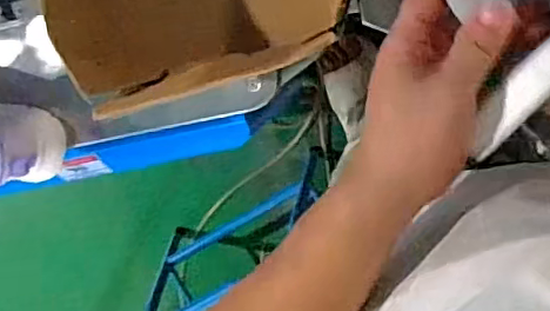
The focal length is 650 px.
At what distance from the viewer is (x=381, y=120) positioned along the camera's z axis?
0.387 m

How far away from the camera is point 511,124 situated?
0.380m

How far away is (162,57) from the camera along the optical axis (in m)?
0.670

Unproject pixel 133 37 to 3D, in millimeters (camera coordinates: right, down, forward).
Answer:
(-141, -119, 656)

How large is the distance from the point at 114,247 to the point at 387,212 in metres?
1.744

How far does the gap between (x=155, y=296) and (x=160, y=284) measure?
0.064 meters

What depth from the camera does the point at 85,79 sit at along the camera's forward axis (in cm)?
61.9

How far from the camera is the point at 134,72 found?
2.144 ft

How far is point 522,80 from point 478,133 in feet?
0.131

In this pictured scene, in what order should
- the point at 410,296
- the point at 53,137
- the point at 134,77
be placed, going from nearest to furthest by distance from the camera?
the point at 410,296
the point at 134,77
the point at 53,137

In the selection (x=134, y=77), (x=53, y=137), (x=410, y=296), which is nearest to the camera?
(x=410, y=296)

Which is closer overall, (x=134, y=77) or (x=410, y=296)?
(x=410, y=296)

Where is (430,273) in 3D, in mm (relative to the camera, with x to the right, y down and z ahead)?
(95, 70, 402)

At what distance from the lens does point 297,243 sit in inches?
15.76

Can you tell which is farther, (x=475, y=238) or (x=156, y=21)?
(x=156, y=21)

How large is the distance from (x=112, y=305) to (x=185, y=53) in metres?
1.498

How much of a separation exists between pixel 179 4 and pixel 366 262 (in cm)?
38.9

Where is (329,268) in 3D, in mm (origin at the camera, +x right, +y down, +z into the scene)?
(34, 67, 407)

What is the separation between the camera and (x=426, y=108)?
379mm

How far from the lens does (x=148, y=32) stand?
666 millimetres

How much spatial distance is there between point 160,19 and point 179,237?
0.997 meters

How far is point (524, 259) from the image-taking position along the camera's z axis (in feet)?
1.181

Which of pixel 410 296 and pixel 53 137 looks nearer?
pixel 410 296
